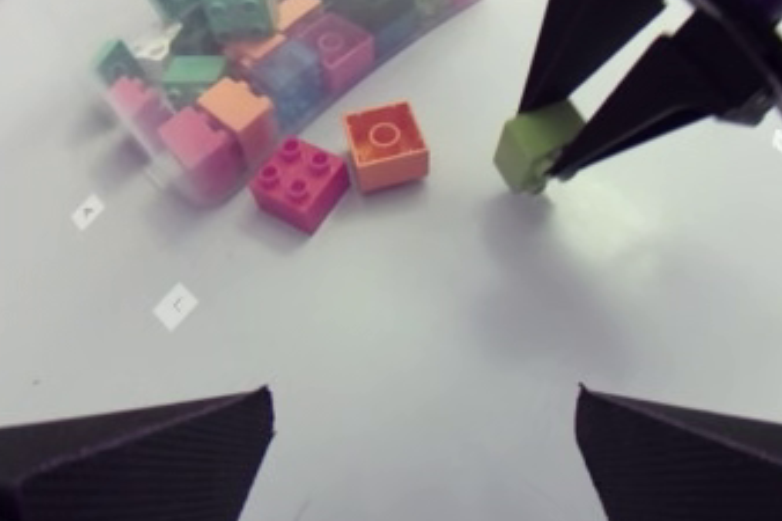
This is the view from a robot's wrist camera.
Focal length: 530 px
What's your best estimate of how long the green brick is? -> 37 mm
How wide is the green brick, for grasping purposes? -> 24 mm
